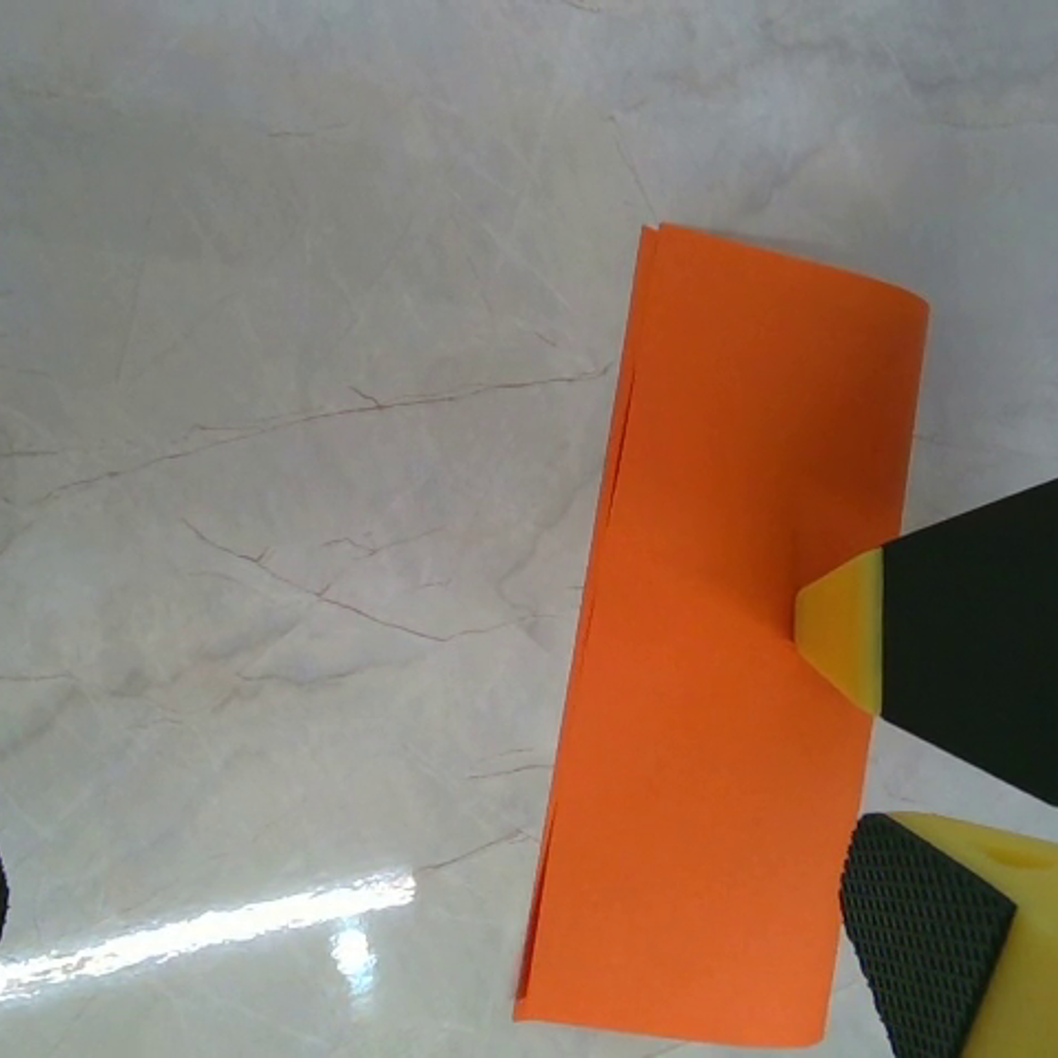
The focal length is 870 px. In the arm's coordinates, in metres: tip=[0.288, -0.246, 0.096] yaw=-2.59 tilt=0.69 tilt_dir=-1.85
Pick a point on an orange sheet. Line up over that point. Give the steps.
Orange sheet: at (713, 759)
Where the gripper would land: (196, 717)
Gap right in the image ≈ 0.130 m
Gap up in the image ≈ -0.025 m
Image right, in the arm's axes = (cos(yaw), sin(yaw)) = (cos(-2.59), sin(-2.59)) = (-0.852, -0.524)
Image up, in the arm's axes = (-sin(yaw), cos(yaw)) = (0.524, -0.852)
Move = gap right × image right + gap up × image up = 0.130 × (-0.852, -0.524) + (-0.025) × (0.524, -0.852) = (-0.124, -0.047) m
Target = tip + move = (0.288, -0.246) + (-0.124, -0.047) = (0.164, -0.293) m
Length of the move = √((-0.124)² + (-0.047)²) = 0.133 m
Lined up to begin with (within 0.02 m)? 0.133 ≥ 0.02, so no
